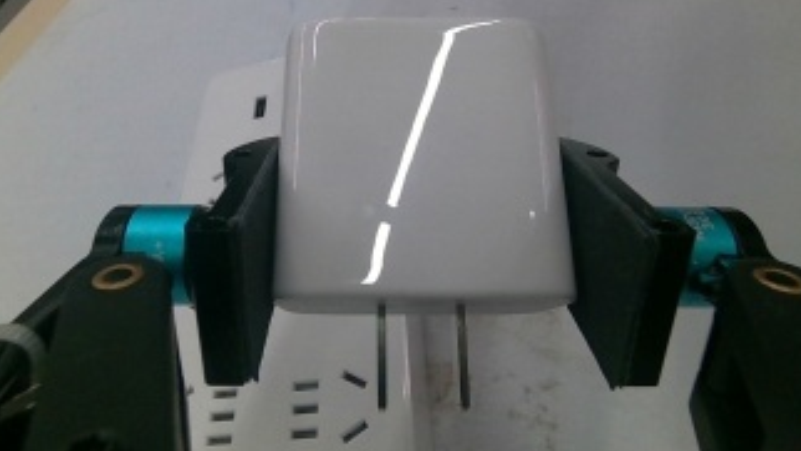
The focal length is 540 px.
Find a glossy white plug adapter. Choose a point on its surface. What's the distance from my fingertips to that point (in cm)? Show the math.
Where the fingertips would meet: at (412, 210), depth ≈ 11.4 cm
Glossy white plug adapter: at (421, 213), depth ≈ 7.8 cm
Forward = object depth - fingertip depth = 7.8 - 11.4 = -3.6 cm
Right of the fingertips ≈ -0.2 cm
Down from the fingertips ≈ -0.2 cm
Distance = √(forward² + right² + down²) = √((-3.6)² + (-0.2)² + (-0.2)²) = 3.6 cm
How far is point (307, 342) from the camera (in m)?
0.163
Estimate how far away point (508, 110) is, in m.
0.083
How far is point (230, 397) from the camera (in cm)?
15.8
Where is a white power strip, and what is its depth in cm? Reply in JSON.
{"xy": [302, 422], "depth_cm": 14.9}
